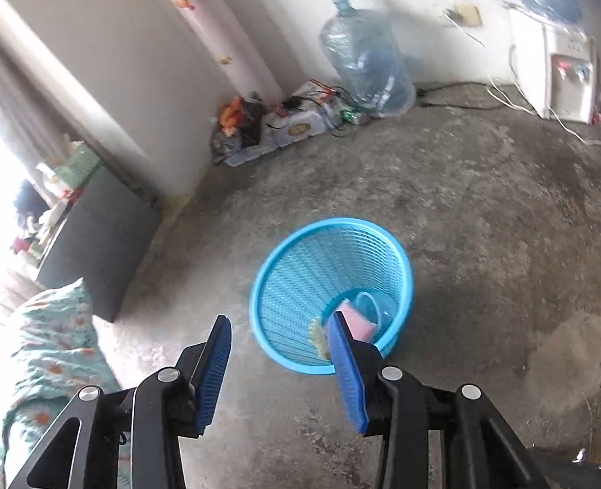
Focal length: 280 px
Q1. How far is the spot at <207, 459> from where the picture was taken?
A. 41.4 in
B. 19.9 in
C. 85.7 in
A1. B. 19.9 in

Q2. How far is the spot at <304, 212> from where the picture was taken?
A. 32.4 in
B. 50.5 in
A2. A. 32.4 in

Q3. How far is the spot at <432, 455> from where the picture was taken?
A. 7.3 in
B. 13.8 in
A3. B. 13.8 in

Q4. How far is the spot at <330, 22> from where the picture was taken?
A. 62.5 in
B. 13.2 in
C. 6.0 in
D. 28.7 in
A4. D. 28.7 in

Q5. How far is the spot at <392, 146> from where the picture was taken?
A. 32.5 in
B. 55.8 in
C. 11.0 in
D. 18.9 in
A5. A. 32.5 in

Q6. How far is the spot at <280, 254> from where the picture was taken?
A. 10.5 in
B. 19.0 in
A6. B. 19.0 in

